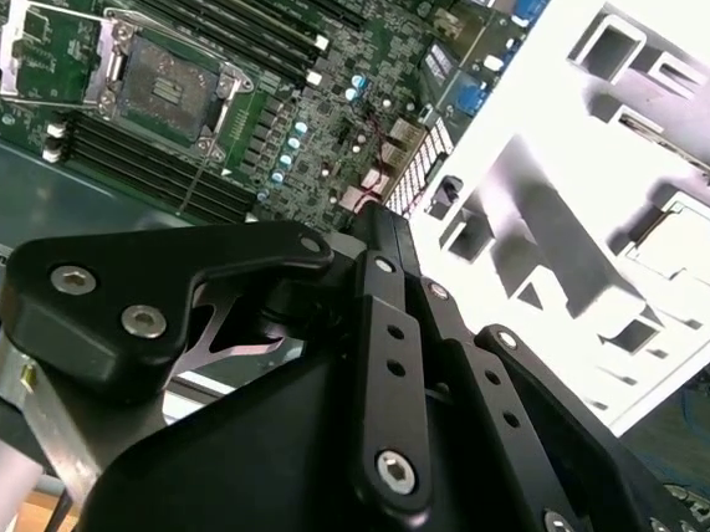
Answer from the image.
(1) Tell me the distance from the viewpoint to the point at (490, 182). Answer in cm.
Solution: The camera is 37.4 centimeters from the point at (490, 182).
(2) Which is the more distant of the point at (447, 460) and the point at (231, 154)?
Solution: The point at (231, 154) is more distant.
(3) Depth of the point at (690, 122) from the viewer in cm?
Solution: It's 34.6 centimeters away.
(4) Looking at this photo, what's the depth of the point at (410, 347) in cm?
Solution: The point at (410, 347) sits about 9.4 centimeters away.
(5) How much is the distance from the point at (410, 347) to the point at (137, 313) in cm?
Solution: Approximately 4.9 centimeters.
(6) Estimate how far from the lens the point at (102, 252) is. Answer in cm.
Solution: Around 8.3 centimeters.
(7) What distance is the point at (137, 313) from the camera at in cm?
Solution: The point at (137, 313) sits about 7.5 centimeters away.
